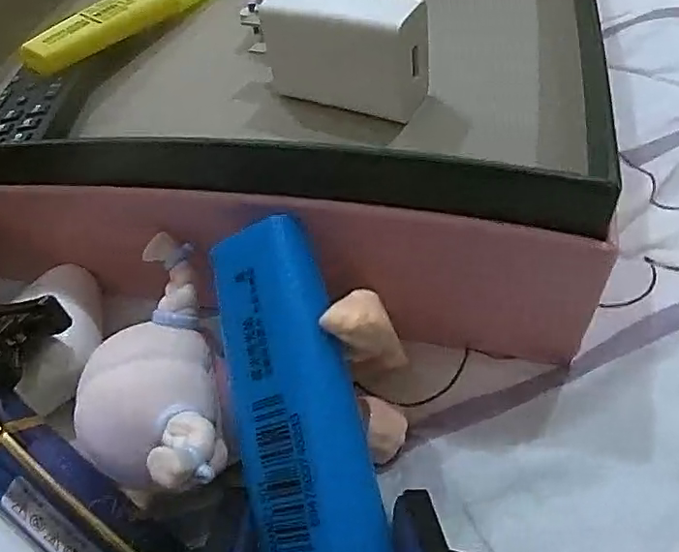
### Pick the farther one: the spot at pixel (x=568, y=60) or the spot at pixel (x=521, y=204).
the spot at pixel (x=568, y=60)

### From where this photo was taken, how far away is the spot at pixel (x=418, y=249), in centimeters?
12.1 centimeters

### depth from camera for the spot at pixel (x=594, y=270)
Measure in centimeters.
11.2 centimeters

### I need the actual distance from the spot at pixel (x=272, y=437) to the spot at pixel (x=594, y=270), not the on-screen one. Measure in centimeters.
7.0 centimeters

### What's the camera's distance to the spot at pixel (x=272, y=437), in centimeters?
10.5 centimeters

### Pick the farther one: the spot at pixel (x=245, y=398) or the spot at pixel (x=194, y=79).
the spot at pixel (x=194, y=79)

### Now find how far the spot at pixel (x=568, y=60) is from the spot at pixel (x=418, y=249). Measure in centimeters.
13.9 centimeters

